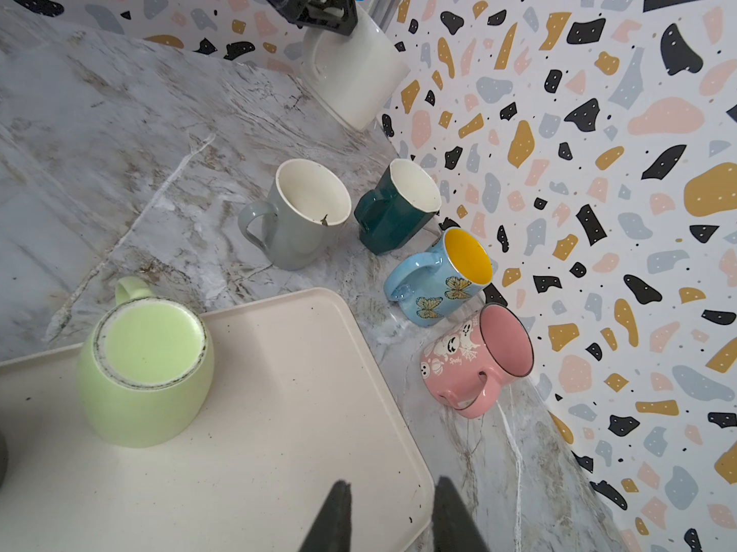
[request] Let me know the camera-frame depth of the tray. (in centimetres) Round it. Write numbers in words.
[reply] Twenty-five centimetres
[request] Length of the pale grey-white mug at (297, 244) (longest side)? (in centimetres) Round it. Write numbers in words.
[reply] Eleven centimetres
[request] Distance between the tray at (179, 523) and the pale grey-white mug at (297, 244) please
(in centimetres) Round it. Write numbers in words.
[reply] Twenty-four centimetres
